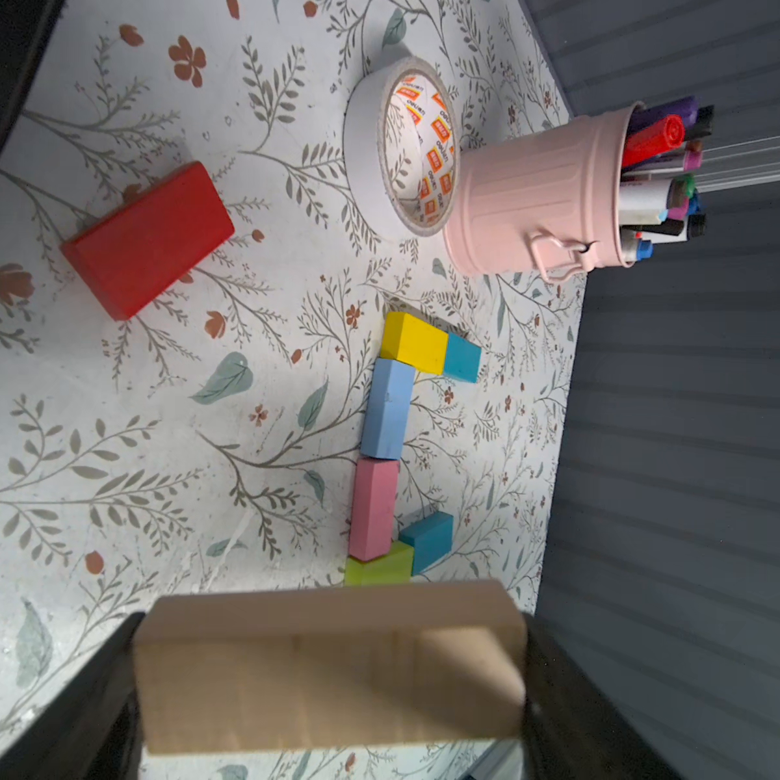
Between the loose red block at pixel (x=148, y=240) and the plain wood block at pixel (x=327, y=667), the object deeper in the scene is the loose red block.
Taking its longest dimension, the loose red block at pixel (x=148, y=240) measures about 6 cm.
